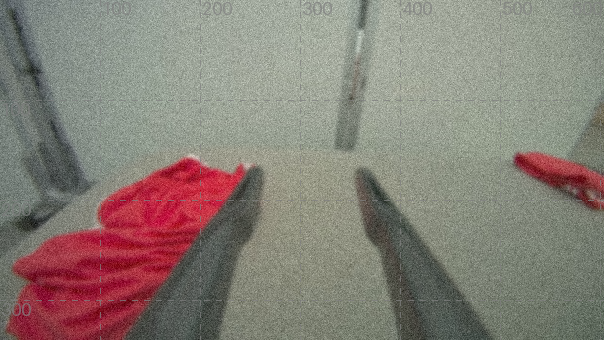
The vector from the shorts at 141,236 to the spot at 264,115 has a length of 0.63 m.
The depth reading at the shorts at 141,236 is 0.22 m.
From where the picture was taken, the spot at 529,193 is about 0.40 m away.
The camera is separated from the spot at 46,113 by 0.75 m.
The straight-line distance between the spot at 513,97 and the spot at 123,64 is 1.34 m.
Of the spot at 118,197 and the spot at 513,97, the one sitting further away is the spot at 513,97.
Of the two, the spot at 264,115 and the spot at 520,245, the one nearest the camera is the spot at 520,245.
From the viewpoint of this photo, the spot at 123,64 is 0.71 m away.
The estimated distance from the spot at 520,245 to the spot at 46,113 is 1.29 m.
